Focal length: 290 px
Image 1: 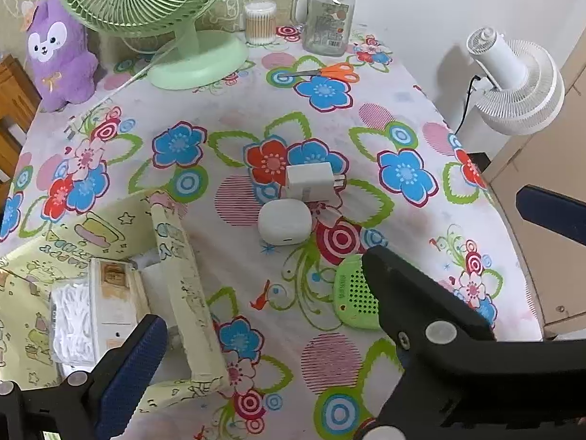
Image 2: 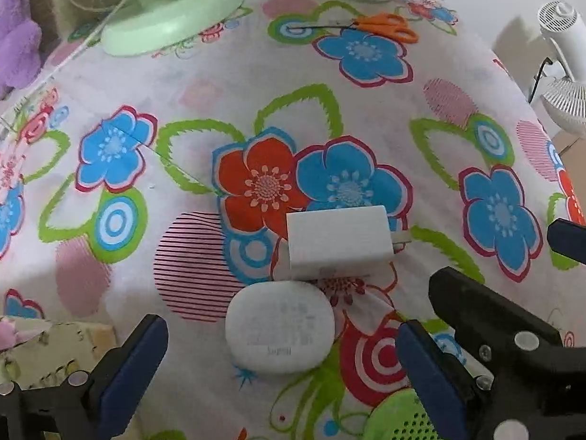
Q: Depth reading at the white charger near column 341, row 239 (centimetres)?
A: 12.2 centimetres or so.
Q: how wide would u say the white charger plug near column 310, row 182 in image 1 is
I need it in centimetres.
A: It's about 5.0 centimetres across.
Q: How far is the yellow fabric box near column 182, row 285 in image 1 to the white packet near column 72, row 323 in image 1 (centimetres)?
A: About 15.5 centimetres, straight-line.
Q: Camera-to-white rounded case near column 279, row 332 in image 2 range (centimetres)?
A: 12.6 centimetres, roughly.
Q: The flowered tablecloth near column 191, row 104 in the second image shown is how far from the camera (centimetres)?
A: Around 19.6 centimetres.
